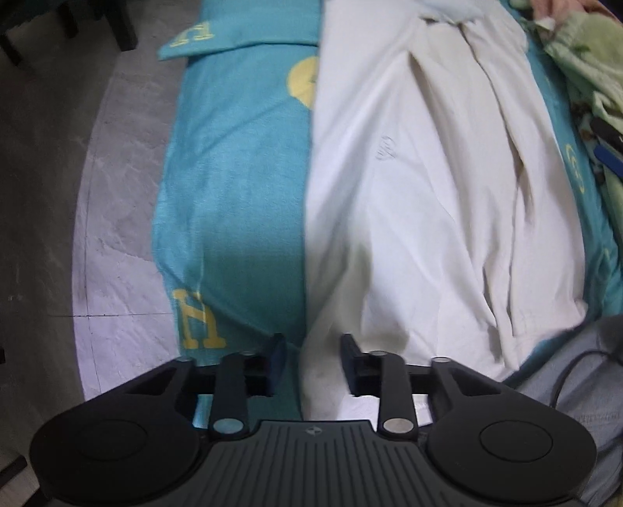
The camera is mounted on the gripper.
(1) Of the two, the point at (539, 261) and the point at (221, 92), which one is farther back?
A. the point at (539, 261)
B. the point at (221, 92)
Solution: A
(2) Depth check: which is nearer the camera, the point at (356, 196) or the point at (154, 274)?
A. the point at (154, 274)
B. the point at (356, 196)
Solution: B
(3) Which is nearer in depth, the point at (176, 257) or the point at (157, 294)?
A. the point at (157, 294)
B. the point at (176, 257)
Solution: B
